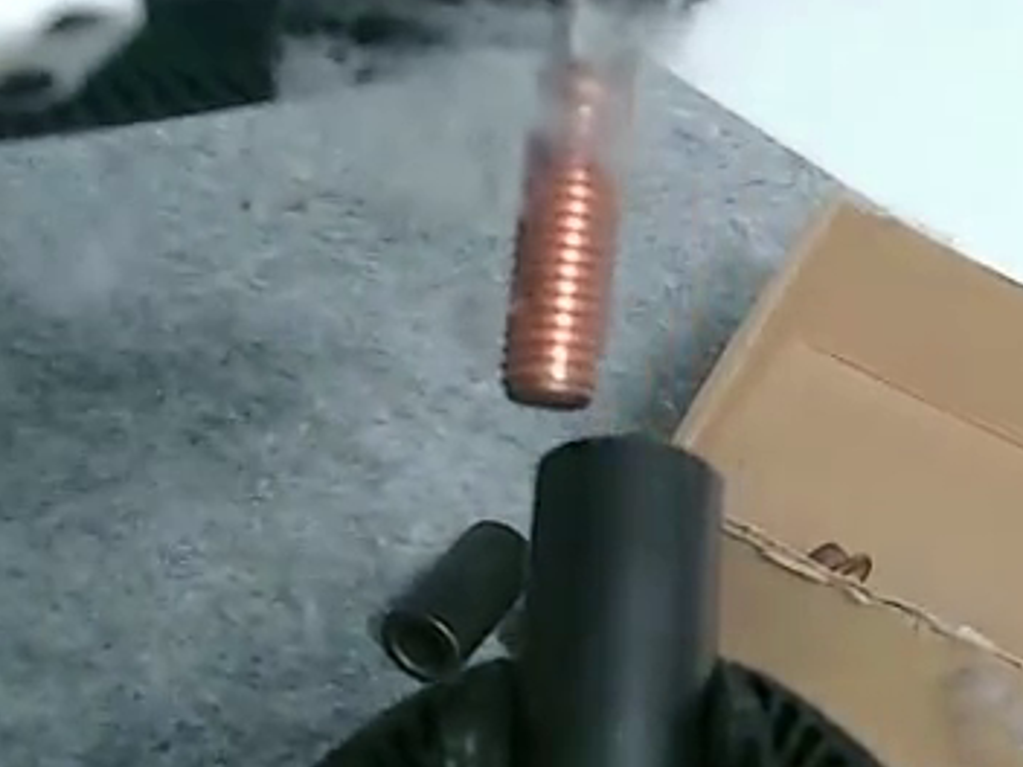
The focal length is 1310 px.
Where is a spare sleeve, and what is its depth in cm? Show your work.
Position in the image: (449, 597)
Opposite edges: (428, 570), (490, 632)
Size in pixels = √((490 − 428)² + (632 − 570)²) = 88 px
Actual size ≈ 1.8 cm
Depth = focal length × actual size / size in pixels = 1310 × 1.8 / 88 = 26.8 cm
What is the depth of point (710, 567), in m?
0.137
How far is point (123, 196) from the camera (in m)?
0.344
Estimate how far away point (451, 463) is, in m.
0.309
